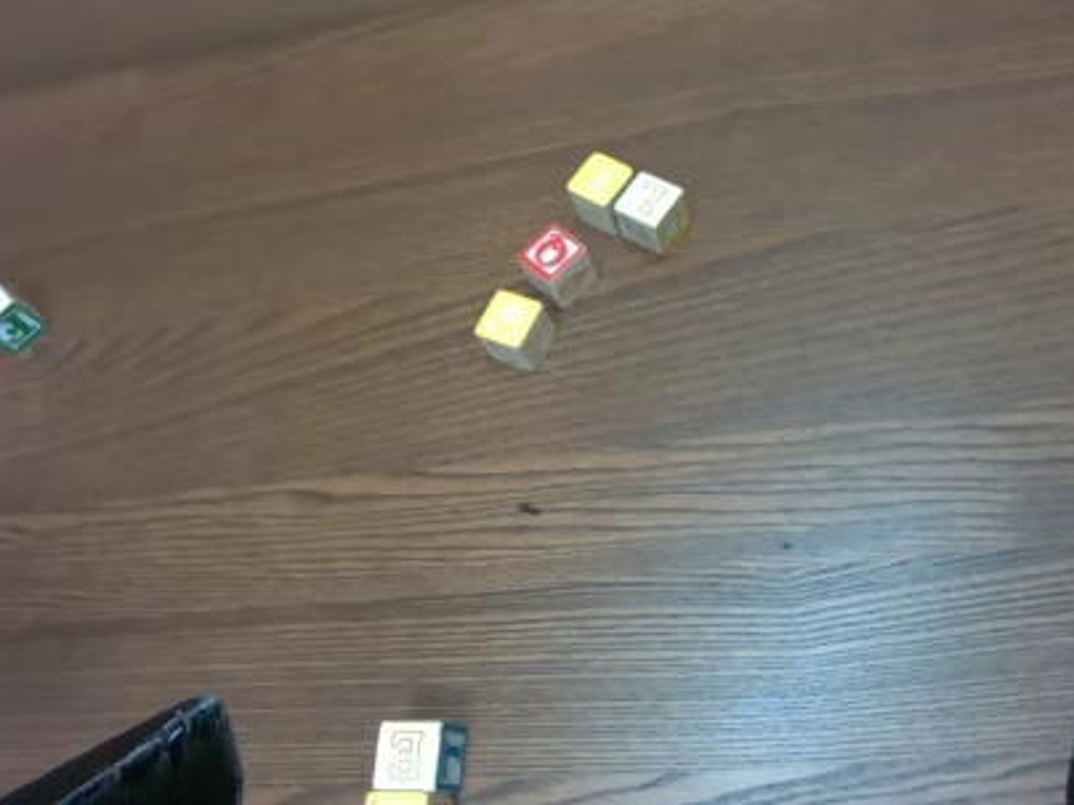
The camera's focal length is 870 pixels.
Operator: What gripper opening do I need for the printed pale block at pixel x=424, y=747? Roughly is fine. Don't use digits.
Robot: Four centimetres.
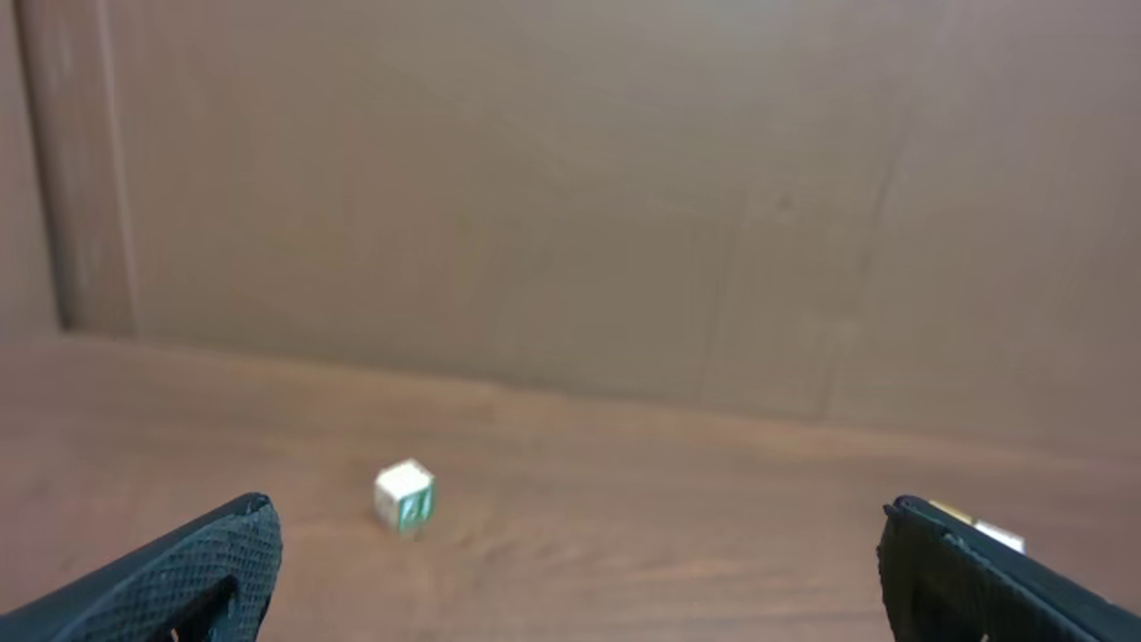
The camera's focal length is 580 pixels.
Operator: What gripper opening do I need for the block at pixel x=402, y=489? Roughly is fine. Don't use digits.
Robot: Four centimetres.
